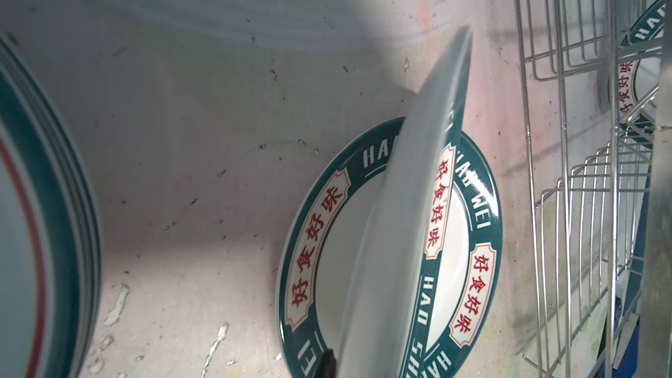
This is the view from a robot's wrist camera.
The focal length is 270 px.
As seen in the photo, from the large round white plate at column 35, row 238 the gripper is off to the right.
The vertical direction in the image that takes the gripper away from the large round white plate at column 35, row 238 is down.
